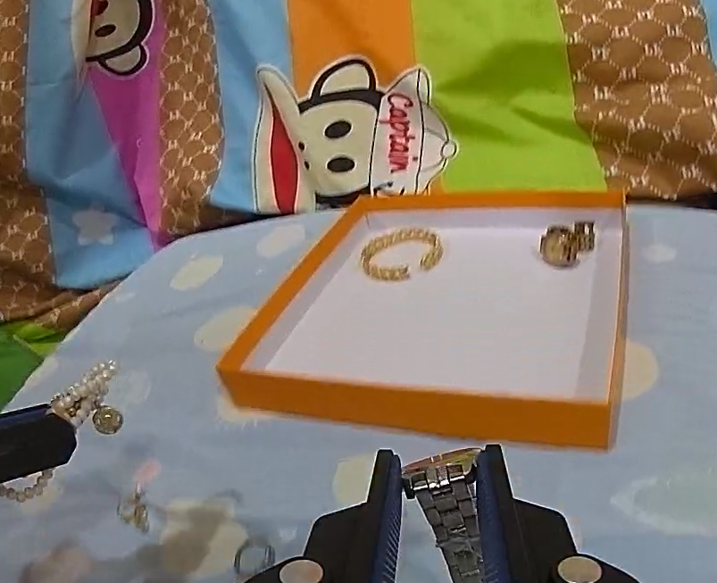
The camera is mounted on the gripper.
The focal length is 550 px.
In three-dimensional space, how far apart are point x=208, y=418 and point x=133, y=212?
It's about 47.2 cm.

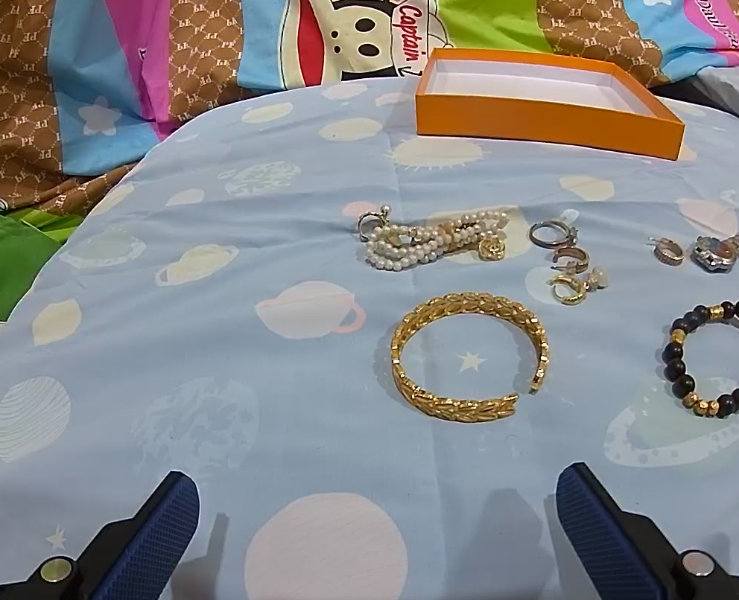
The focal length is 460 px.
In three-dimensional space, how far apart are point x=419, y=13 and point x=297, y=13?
It's about 15.2 cm.

